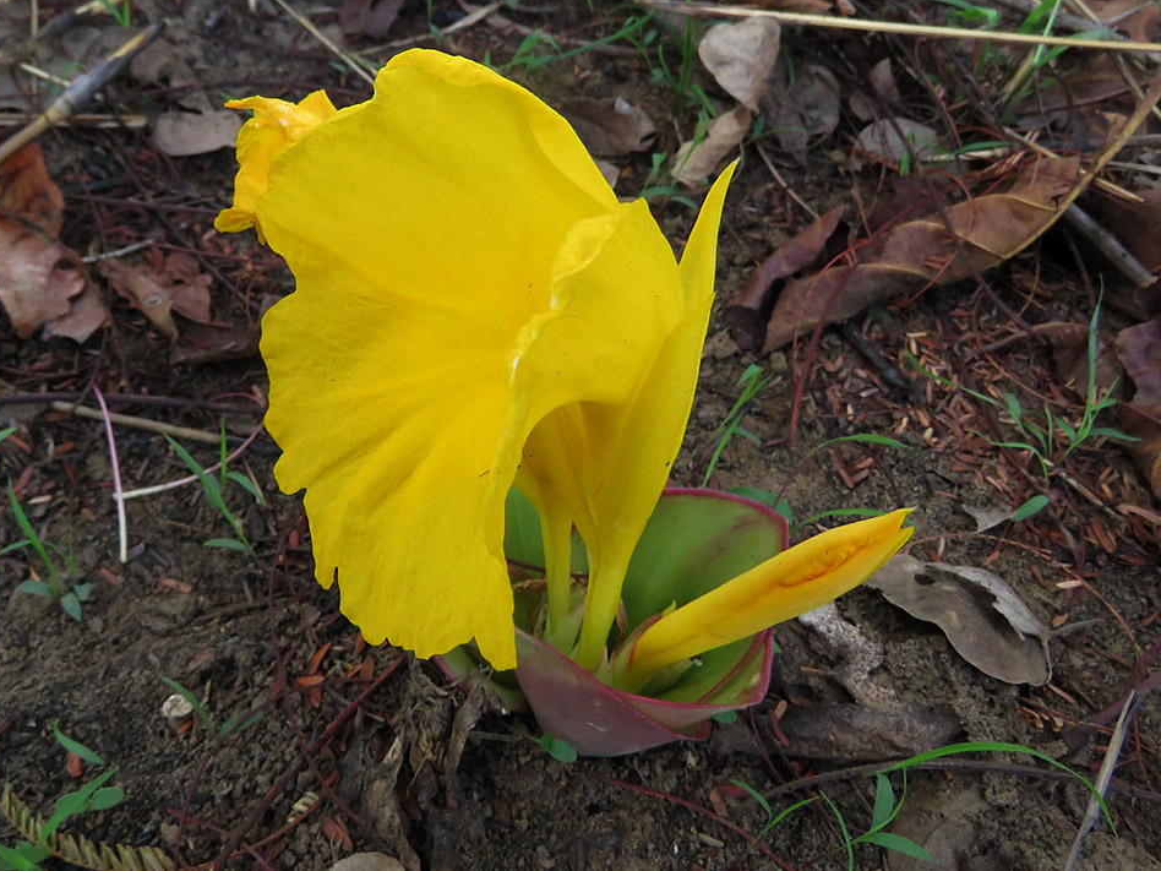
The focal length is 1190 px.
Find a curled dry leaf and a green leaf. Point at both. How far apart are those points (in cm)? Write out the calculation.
Curled dry leaf: at (925, 252), depth: about 27.3 cm
Green leaf: at (862, 440), depth: about 24.8 cm
Offset across the image: about 4.8 cm
Depth offset = 27.3 - 24.8 = 2.5 cm
Total distance = sqrt(offset across the image^2 + depth offset^2) = sqrt(4.8^2 + 2.5^2) = 5.4 cm
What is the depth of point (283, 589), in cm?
23.8
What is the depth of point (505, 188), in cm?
15.5
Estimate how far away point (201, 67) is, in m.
0.34
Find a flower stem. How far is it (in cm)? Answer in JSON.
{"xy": [556, 565], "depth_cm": 19.0}
